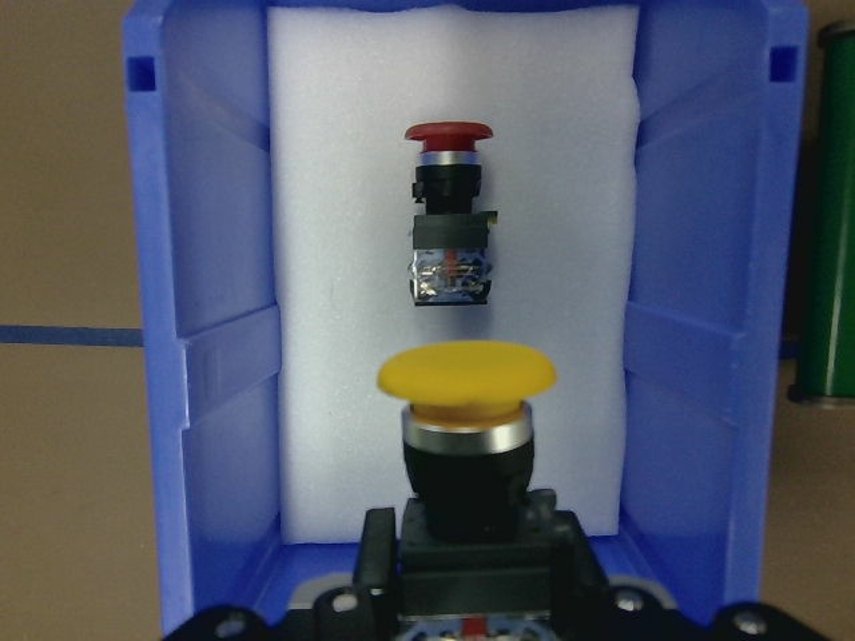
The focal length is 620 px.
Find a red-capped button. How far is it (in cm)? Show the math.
Position in the image: (444, 136)
Opposite edges: (405, 137), (492, 135)
Span in the image = √((492 - 405)² + (137 - 135)²) = 87 px
Actual span ≈ 3.7 cm
Depth = focal length · actual span / span in the image = 620 · 3.7 / 87 = 26.4 cm
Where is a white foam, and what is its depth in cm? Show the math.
Position in the image: (357, 76)
Opposite edges: (277, 275), (628, 270)
Span in the image = √((628 - 277)² + (275 - 270)²) = 351 px
Actual span ≈ 16.9 cm
Depth = focal length · actual span / span in the image = 620 · 16.9 / 351 = 29.9 cm
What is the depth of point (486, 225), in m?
0.268
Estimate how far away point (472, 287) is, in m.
0.272
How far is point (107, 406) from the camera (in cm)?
34.0
